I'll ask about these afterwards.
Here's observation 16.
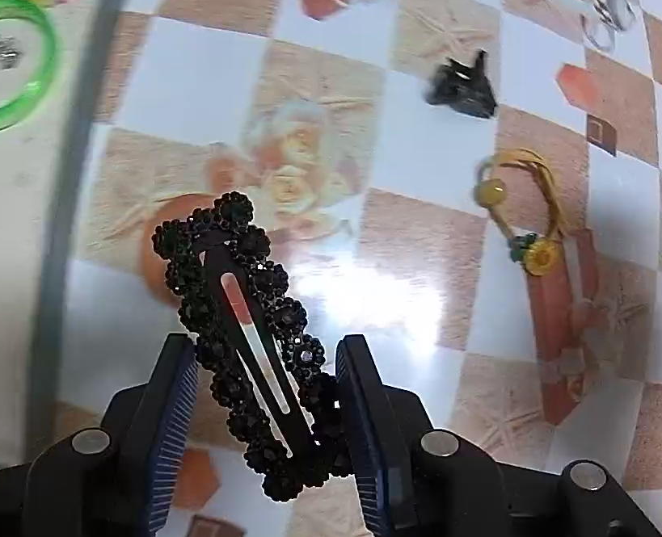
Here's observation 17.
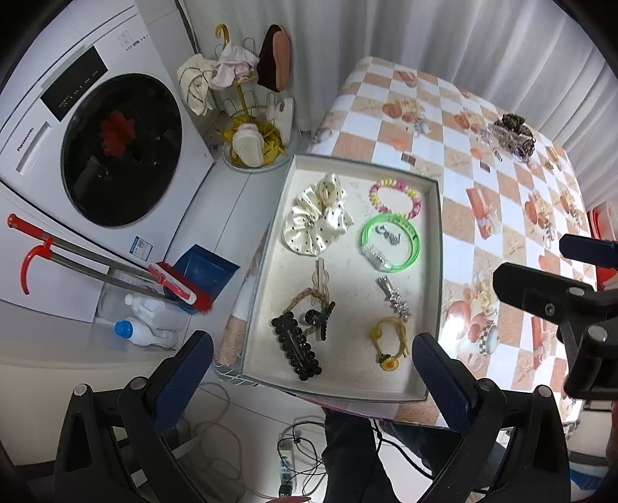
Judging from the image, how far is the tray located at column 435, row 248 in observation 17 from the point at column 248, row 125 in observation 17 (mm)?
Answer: About 852 mm.
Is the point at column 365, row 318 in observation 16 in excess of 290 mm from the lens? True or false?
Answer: False.
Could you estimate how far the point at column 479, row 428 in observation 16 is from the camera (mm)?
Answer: About 232 mm.
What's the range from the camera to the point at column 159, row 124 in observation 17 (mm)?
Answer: About 577 mm.
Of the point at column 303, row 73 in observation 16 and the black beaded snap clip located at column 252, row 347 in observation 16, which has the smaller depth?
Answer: The black beaded snap clip located at column 252, row 347 in observation 16.
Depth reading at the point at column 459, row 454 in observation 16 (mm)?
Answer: About 79 mm.
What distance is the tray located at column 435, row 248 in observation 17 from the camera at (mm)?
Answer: About 276 mm.
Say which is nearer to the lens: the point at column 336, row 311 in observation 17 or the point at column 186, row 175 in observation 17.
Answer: The point at column 336, row 311 in observation 17.
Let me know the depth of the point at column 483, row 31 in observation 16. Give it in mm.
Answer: About 259 mm.
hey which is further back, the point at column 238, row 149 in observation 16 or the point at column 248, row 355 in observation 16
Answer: The point at column 238, row 149 in observation 16.
